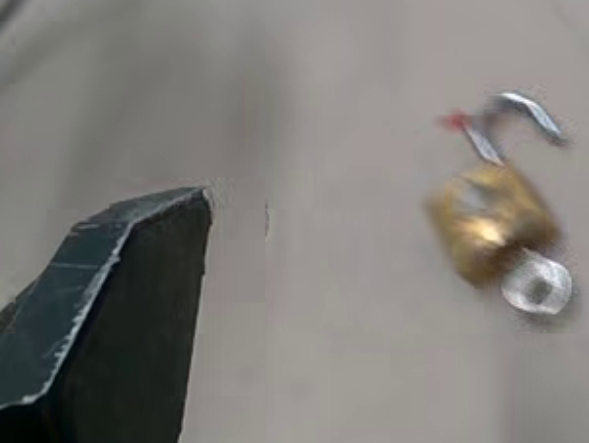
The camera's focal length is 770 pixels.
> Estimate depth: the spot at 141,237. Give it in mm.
79 mm.
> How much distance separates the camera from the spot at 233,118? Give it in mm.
Somewhere near 253 mm.
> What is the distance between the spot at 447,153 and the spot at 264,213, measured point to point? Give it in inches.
Approximately 2 in.
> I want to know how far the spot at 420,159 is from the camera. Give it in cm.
Roughly 20 cm.
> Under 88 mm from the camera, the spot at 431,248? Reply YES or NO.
NO
